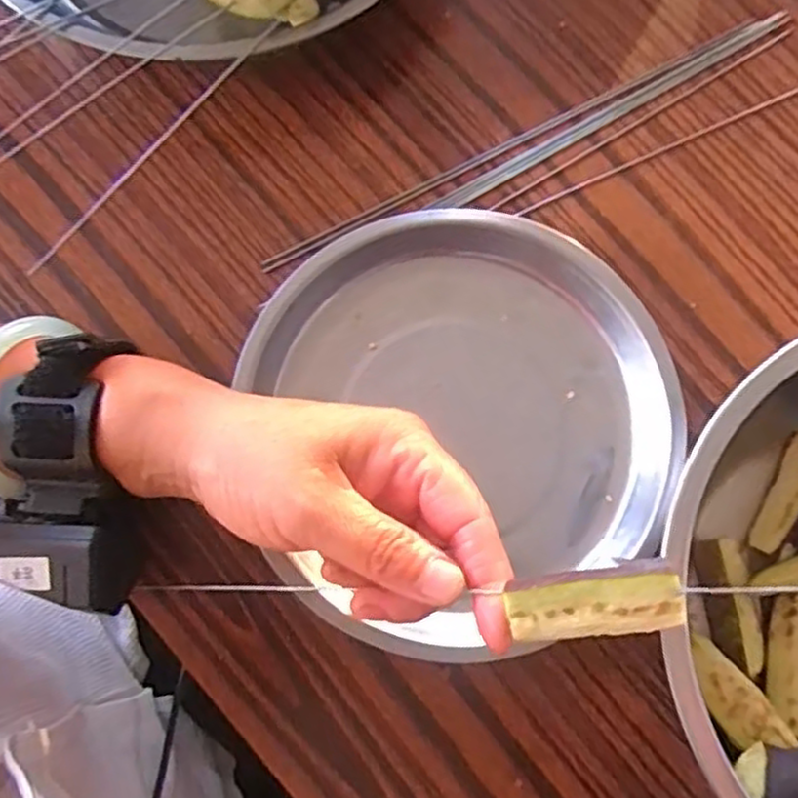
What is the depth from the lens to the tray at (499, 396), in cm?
31.8
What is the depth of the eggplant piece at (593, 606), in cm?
21.6
